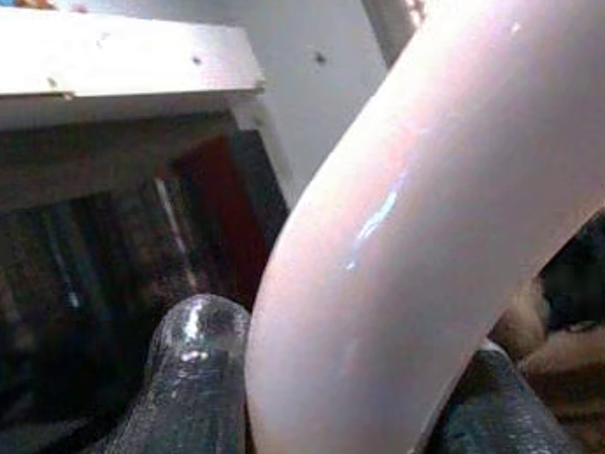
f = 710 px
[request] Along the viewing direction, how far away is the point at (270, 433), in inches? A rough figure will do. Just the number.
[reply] 3
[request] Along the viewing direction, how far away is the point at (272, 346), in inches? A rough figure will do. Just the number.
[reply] 3
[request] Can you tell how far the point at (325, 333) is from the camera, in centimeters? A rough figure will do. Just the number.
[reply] 6
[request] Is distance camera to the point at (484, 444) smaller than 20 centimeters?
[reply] Yep
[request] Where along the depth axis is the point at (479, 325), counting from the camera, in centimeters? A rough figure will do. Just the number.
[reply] 7
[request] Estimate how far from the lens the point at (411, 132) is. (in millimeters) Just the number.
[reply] 65
